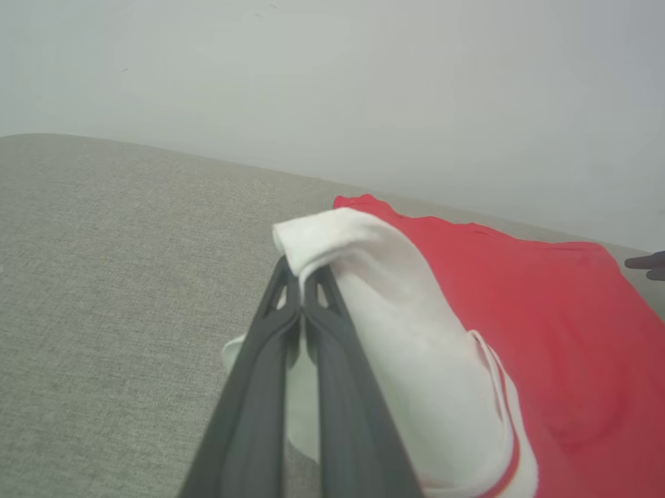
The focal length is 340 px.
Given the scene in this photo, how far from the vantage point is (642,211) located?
2.285 feet

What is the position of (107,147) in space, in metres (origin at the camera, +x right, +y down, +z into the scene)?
(-0.282, -0.127, 0.402)

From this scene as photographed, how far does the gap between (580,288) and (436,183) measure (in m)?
0.352

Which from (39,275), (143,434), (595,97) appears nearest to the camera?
(143,434)

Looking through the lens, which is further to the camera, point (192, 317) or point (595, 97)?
point (595, 97)

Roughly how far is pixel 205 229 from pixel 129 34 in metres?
0.424

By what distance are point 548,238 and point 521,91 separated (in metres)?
0.259

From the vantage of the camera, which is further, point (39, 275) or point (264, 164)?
point (264, 164)

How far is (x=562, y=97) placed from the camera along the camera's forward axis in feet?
1.841

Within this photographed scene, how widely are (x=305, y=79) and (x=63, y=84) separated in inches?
16.33

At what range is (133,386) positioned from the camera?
18.3 centimetres

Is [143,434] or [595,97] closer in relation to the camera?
[143,434]

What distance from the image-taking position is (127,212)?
29.4 centimetres

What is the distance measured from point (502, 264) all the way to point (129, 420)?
0.348 metres

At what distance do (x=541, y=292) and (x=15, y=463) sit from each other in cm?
39.9

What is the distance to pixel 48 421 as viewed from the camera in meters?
0.162

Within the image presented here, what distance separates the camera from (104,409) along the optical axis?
0.565ft

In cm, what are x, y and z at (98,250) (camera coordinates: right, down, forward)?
(-18.0, 0.1, 25.0)

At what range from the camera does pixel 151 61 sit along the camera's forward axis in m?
0.517

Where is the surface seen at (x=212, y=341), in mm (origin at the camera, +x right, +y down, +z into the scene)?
(-77, 59, 215)

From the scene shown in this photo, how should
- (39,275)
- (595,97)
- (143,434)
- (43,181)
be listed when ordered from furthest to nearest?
1. (595,97)
2. (43,181)
3. (39,275)
4. (143,434)

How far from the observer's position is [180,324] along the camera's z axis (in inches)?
8.61

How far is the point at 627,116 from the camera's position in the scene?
58.1 centimetres
